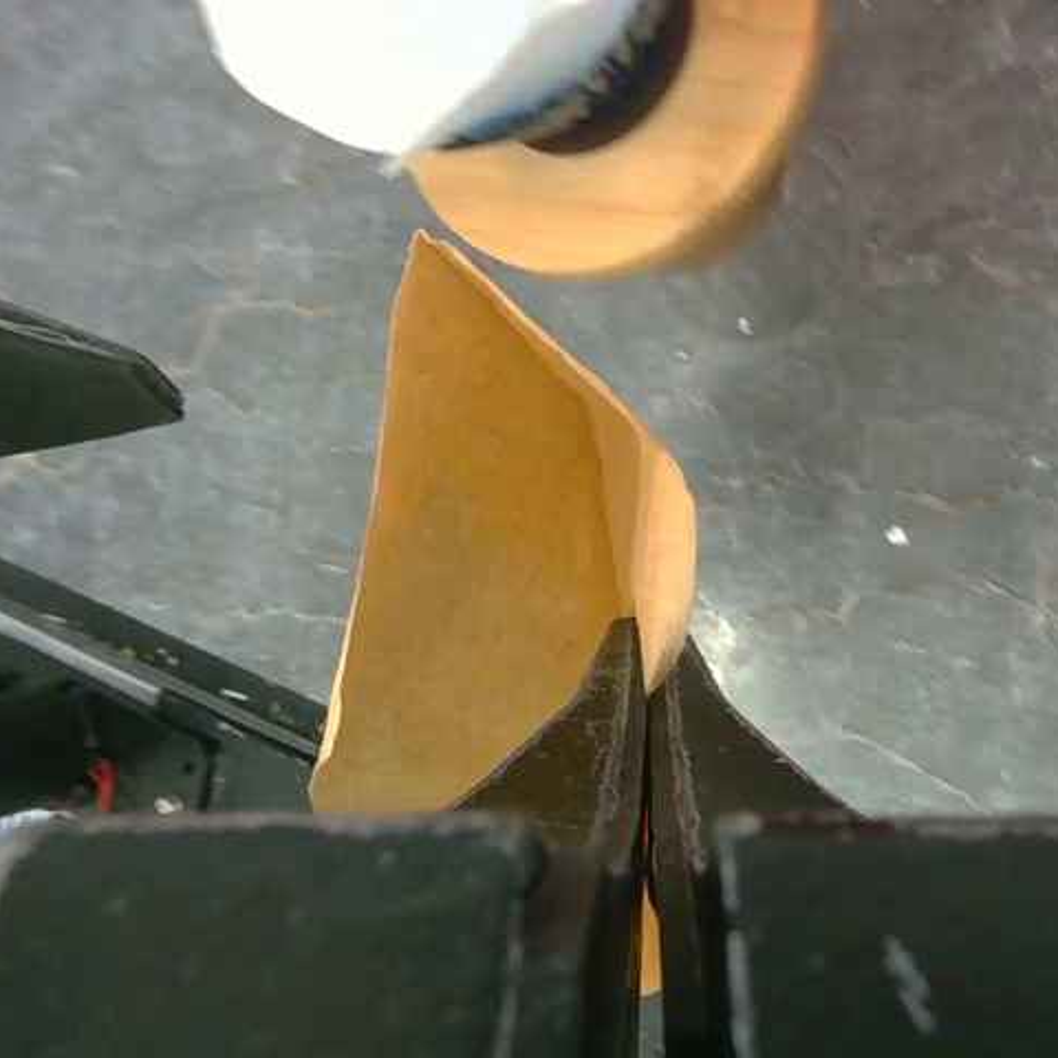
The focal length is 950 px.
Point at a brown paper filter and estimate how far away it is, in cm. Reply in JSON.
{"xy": [532, 523], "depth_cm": 15.6}
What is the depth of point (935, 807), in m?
0.343
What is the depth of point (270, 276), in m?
0.473
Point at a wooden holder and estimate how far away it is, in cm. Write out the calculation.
Position in the image: (649, 203)
Edge pixels: (489, 255), (821, 62)
Span in pixels = √((821 - 489)² + (255 - 62)²) = 384 px
Real span ≈ 9.5 cm
Distance = focal length · real span / span in pixels = 950 · 9.5 / 384 = 23.5 cm
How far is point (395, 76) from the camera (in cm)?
17.3
